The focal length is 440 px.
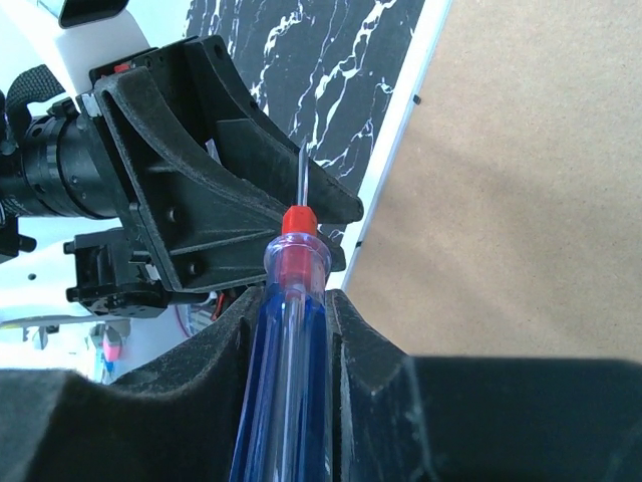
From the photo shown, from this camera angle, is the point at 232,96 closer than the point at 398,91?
Yes

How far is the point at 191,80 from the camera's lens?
21.7 cm

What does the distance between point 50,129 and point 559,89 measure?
251mm

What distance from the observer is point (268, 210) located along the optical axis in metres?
0.19

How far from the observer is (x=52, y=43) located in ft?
0.53

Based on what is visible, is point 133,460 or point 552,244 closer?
point 133,460

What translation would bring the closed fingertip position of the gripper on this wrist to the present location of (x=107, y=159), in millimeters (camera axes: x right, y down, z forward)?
(-79, -53, 30)

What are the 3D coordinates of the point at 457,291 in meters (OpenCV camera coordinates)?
(0.079, 0.029, 0.252)

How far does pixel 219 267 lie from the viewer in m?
0.21

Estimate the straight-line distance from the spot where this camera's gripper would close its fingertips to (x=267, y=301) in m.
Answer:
0.02

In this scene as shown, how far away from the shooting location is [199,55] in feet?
0.69

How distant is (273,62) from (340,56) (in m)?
0.10

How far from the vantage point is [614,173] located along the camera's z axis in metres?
0.19

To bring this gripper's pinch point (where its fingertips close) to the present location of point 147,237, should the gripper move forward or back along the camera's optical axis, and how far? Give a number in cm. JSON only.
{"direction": "forward", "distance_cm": 4.4}

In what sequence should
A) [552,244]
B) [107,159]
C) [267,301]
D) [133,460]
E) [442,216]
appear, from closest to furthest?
1. [133,460]
2. [267,301]
3. [107,159]
4. [552,244]
5. [442,216]

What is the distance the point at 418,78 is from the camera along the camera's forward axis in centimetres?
27.7

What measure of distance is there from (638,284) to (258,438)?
0.575 ft

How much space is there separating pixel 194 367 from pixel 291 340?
0.133 feet

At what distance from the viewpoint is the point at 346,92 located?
1.129ft

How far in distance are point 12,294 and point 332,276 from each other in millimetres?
289

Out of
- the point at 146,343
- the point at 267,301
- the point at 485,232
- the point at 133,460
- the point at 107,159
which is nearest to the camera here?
the point at 133,460

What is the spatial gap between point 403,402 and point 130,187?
0.576 ft

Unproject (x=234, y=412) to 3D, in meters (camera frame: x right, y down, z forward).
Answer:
(-0.020, 0.039, 0.098)

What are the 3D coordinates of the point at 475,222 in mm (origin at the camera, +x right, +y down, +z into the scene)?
(87, -10, 244)

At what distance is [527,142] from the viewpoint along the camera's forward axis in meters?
0.22

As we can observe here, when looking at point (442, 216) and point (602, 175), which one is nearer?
point (602, 175)

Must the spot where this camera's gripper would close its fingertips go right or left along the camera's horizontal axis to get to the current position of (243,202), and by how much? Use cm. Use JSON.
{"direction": "left", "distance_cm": 2.3}
